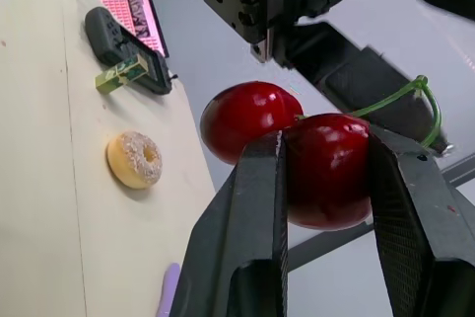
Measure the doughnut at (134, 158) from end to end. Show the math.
Actual size ~ 7.2 cm
Edges: (122, 133), (148, 186)
Size in the image = sqrt((148 - 122)**2 + (186 - 133)**2) = 59 px
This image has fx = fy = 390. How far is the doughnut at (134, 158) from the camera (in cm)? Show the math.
Depth = focal length * actual size / size in the image = 390 * 7.2 / 59 = 47.6 cm
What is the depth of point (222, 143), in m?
0.11
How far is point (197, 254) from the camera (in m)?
0.06
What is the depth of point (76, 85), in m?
0.48
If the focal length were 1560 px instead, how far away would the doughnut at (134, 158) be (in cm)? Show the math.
Depth = focal length * actual size / size in the image = 1560 * 7.2 / 59 = 190.4 cm
